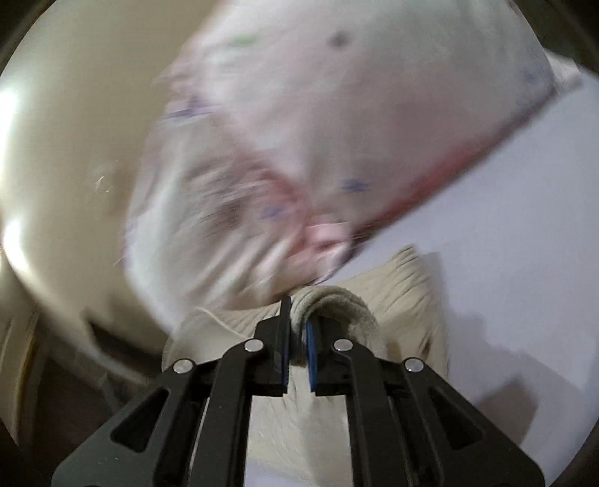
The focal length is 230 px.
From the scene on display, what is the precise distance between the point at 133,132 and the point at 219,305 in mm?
436

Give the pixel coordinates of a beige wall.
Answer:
(56, 150)

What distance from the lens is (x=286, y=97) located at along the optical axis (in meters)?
0.20

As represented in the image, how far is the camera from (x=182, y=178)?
0.31m

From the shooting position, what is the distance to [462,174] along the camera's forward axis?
0.693 feet

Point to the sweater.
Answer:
[404,300]

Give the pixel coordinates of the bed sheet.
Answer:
(524, 225)

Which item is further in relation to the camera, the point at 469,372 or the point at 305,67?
the point at 305,67

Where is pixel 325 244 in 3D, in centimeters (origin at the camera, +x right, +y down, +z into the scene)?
(4.2, -0.2, 32.7)

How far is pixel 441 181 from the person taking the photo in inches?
8.89

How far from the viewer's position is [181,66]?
28.4 cm

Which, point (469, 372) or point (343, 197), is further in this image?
point (343, 197)

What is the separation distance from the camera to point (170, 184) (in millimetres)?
320

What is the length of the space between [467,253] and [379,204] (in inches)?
4.76

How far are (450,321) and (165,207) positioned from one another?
41.6 centimetres

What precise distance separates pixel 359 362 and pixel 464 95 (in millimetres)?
244

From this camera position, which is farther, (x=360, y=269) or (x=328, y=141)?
(x=360, y=269)

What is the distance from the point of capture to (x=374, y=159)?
8.43 inches

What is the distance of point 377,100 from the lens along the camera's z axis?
6.67 inches

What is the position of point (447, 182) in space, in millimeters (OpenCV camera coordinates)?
(184, -76, 225)
